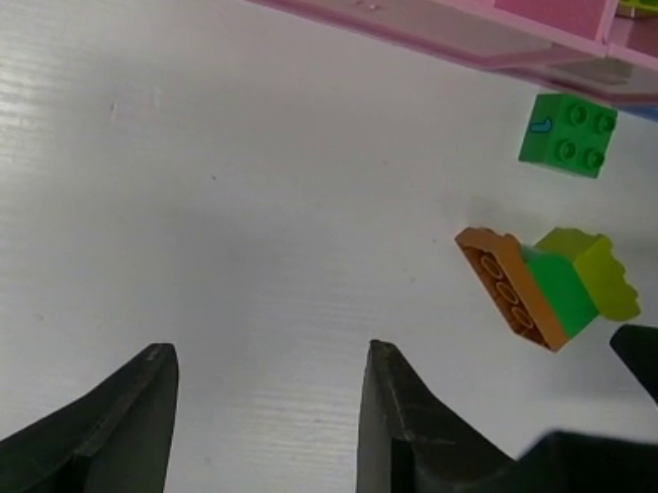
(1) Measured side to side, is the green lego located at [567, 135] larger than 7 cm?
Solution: no
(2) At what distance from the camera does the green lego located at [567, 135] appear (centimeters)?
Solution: 29.3 cm
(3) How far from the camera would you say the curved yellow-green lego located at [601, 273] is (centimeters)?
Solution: 30.1 cm
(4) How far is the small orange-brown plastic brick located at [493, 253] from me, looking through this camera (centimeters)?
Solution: 28.5 cm
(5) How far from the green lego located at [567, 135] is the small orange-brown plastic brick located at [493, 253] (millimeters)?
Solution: 65 mm
